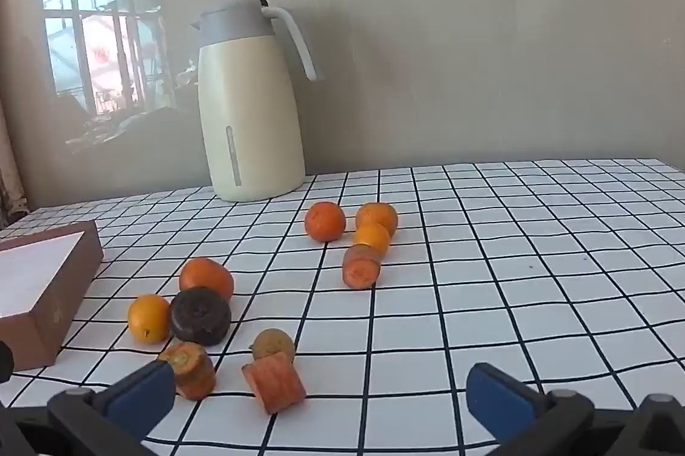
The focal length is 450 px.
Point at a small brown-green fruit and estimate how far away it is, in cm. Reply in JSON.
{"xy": [272, 345], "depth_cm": 24.8}
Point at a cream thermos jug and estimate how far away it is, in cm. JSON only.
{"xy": [252, 104], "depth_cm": 53.6}
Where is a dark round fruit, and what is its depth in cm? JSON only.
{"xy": [199, 316], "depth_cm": 28.8}
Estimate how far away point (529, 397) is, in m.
0.092
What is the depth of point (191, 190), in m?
0.679
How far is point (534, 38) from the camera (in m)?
0.560
